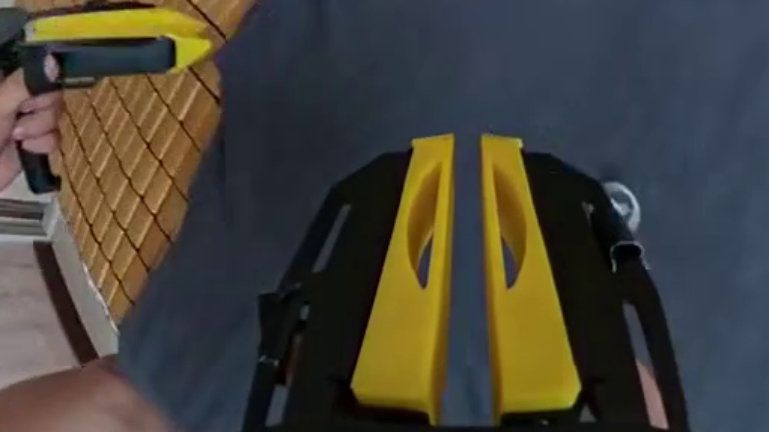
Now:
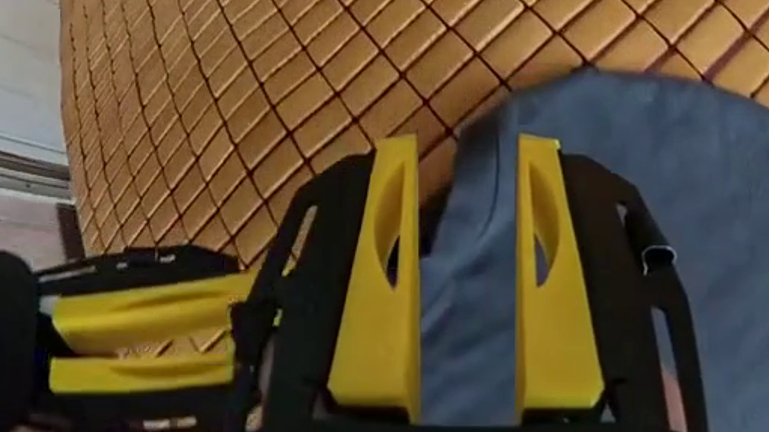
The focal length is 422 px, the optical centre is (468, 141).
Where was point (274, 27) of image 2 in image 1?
out of view
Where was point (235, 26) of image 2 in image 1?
out of view
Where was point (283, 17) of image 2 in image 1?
out of view
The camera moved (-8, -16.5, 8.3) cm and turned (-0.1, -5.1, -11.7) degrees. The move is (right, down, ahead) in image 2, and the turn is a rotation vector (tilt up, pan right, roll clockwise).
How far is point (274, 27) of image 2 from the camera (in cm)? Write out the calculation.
In image 1: out of view, so can't triangulate
Depth ≈ 27.2 cm
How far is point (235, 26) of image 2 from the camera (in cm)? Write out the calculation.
In image 1: out of view, so can't triangulate
Depth ≈ 28.3 cm
